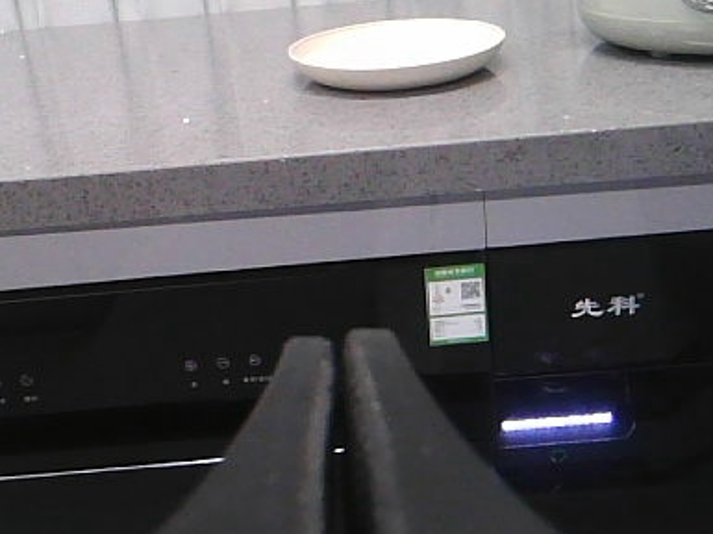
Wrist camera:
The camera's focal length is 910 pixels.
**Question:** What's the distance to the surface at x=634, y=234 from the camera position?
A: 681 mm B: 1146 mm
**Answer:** A: 681 mm

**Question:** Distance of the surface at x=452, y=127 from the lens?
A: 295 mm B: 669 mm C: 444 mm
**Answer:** B: 669 mm

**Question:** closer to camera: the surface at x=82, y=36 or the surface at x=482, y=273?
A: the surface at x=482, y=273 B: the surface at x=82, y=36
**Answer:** A: the surface at x=482, y=273

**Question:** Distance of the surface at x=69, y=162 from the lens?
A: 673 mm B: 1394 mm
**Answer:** A: 673 mm

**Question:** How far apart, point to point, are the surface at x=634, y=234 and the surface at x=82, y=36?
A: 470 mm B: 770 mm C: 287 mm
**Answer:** B: 770 mm

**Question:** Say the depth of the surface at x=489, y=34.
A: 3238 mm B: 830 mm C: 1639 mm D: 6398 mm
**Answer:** B: 830 mm

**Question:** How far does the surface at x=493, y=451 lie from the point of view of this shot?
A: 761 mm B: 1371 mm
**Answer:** A: 761 mm

